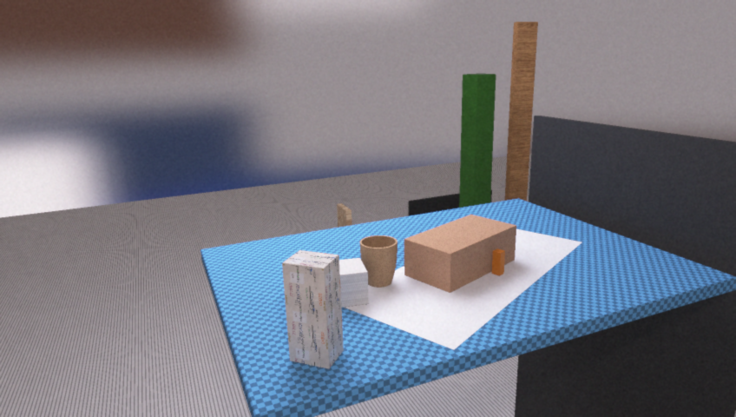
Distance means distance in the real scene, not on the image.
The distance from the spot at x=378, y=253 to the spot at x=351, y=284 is 8.9 cm.
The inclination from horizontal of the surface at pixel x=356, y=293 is 90 degrees.
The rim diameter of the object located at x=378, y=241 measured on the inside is 6.8 cm.
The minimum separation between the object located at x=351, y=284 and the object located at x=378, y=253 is 0.9 cm.
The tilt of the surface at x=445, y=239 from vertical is 90 degrees.
